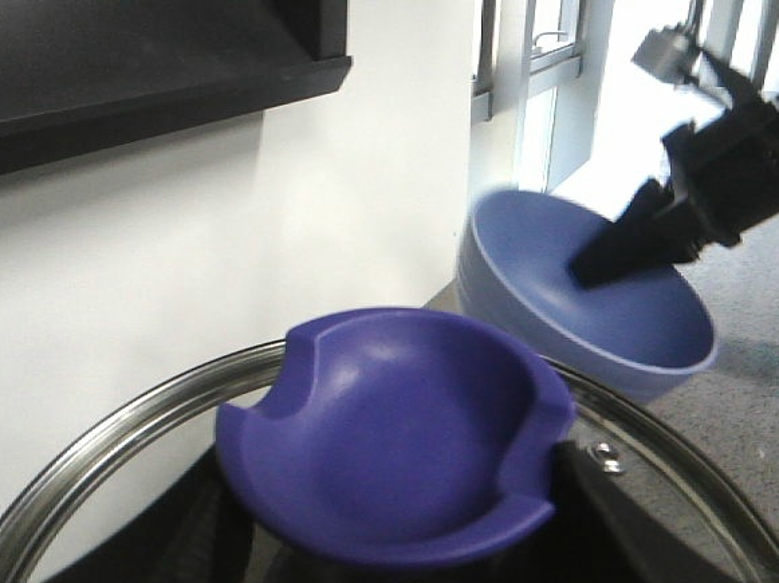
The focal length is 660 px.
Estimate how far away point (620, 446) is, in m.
0.194
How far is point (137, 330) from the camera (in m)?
0.427
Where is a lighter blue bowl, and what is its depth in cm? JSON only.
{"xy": [637, 334], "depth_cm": 38.8}
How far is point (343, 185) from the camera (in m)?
0.595
